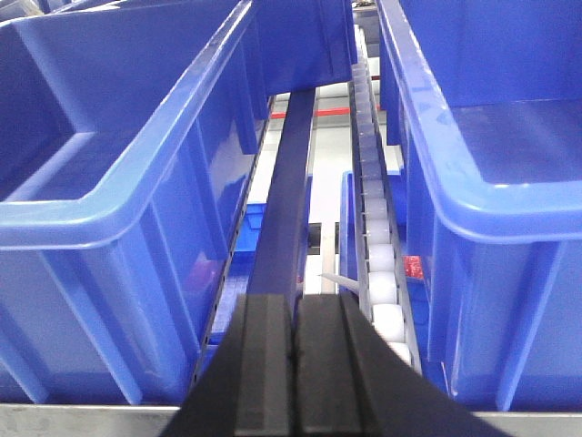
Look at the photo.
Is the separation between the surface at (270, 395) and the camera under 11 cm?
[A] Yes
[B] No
[A]
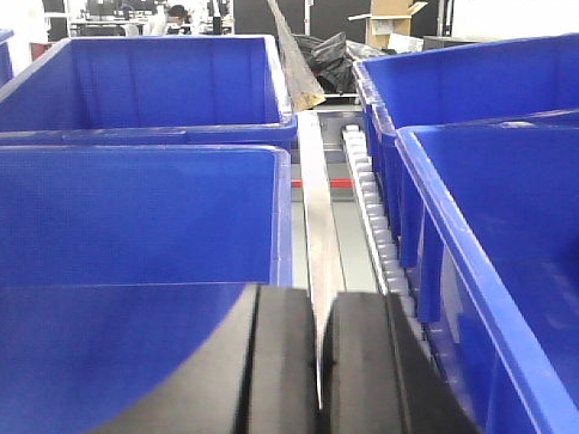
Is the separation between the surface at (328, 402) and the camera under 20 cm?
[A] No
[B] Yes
[B]
